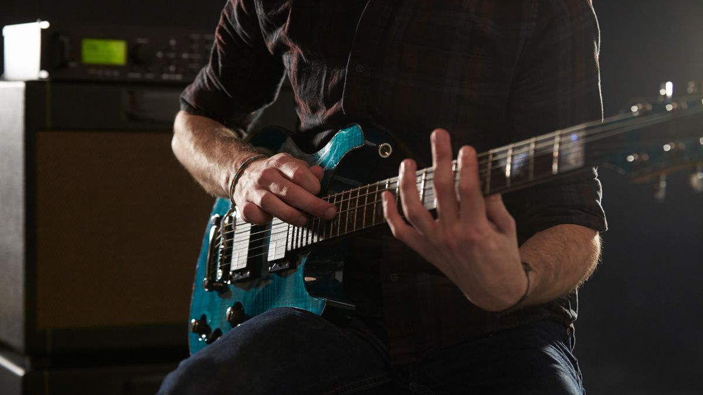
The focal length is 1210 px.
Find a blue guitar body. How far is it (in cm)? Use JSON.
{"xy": [298, 265], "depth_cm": 137.8}
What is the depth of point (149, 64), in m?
1.989
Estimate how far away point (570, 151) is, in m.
1.100
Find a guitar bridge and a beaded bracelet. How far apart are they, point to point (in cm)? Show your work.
Guitar bridge: at (213, 258), depth ≈ 157.2 cm
Beaded bracelet: at (524, 296), depth ≈ 116.1 cm
Offset in the image plane ≈ 34.6 cm
Depth offset = 157.2 - 116.1 = 41.1 cm
Straight-line distance = √(offset in the image plane² + depth offset²) = √(34.6² + 41.1²) = 53.7 cm
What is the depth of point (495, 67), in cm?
134.9
